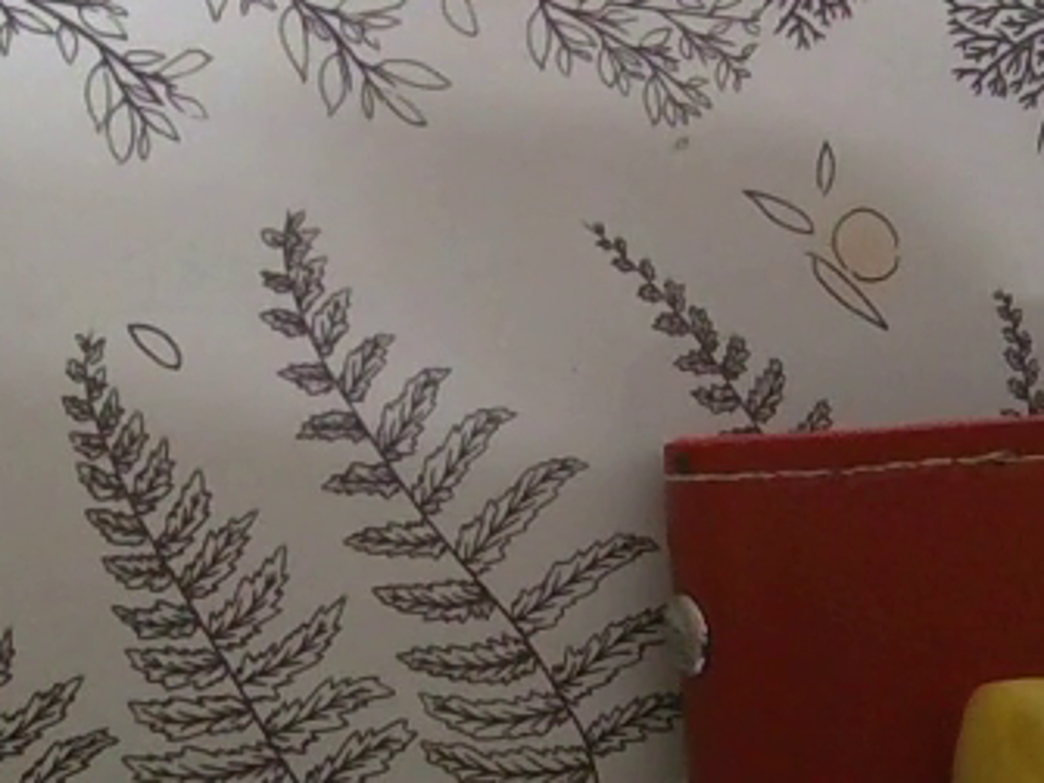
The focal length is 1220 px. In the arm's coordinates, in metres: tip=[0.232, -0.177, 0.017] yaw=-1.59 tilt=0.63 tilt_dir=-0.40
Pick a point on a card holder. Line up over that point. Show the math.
Card holder: pixel (1036, 563)
Where the gripper would land: (417, 704)
Offset right in the image ≈ 0.049 m
Offset up in the image ≈ 0.011 m
Image right, in the arm's axes = (cos(yaw), sin(yaw)) = (cos(-1.59), sin(-1.59)) = (-0.019, -1.000)
Image up, in the arm's axes = (-sin(yaw), cos(yaw)) = (1.000, -0.019)
Move = offset right × image right + offset up × image up = 0.049 × (-0.019, -1.000) + 0.011 × (1.000, -0.019) = (0.010, -0.049) m
Goal = tip + move = (0.232, -0.177) + (0.010, -0.049) = (0.242, -0.226) m
Distance to move = √(0.010² + (-0.049)²) = 0.050 m
Lined up before the move (within 0.02 m)? 0.050 ≥ 0.02, so no
